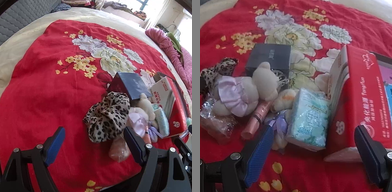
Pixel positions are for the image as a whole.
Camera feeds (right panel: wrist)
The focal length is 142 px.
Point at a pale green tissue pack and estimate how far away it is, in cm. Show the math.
Location: (310, 119)
Endpoints: (290, 115), (328, 123)
Size in pixels = sqrt((328 - 290)^2 + (123 - 115)^2) = 39 px
True size ≈ 5.2 cm
Depth = focal length * true size / size in pixels = 142 * 5.2 / 39 = 18.9 cm
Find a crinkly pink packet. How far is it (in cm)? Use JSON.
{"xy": [212, 123], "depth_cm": 15.6}
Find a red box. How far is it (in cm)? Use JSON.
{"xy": [355, 98], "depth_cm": 17.5}
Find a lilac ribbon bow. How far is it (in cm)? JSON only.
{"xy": [279, 123], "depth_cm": 19.1}
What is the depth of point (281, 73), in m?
0.222
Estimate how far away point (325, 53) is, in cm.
35.3
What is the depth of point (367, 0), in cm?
87.0
